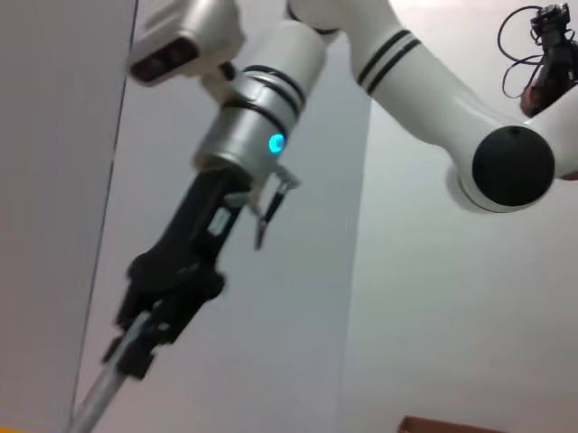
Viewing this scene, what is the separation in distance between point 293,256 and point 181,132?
10.58 inches

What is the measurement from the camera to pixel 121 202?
34.36 inches

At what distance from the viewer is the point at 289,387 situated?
0.814m

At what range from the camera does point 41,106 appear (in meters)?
0.687

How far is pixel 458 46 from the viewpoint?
268.2cm

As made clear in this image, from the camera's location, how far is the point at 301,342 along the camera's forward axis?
2.693ft

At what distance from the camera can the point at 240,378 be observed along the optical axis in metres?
0.822

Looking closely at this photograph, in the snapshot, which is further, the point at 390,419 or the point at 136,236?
the point at 390,419

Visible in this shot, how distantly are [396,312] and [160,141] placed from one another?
2.005 m

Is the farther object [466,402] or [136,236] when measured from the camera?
[466,402]

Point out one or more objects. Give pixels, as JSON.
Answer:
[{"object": "knife", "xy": [95, 407]}]

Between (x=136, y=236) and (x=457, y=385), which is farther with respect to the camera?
(x=457, y=385)

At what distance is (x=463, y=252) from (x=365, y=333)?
2.003 feet

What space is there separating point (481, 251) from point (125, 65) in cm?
215.5

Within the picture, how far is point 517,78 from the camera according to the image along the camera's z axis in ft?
8.377

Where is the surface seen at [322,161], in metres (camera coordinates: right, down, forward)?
(0.062, -0.089, 0.850)

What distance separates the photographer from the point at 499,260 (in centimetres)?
262.6

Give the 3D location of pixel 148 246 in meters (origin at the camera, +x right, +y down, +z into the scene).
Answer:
(-0.210, 0.043, 0.861)
